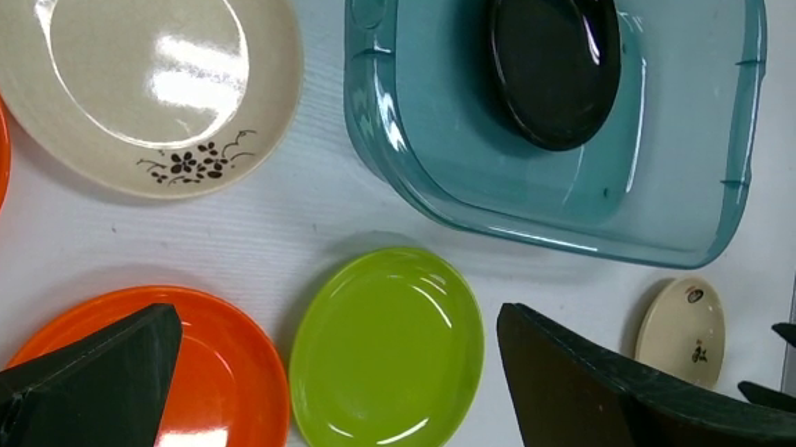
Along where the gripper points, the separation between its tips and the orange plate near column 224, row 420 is 4 cm.
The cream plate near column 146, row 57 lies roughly 20 cm from the fingertips.
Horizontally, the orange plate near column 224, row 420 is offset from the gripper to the left.
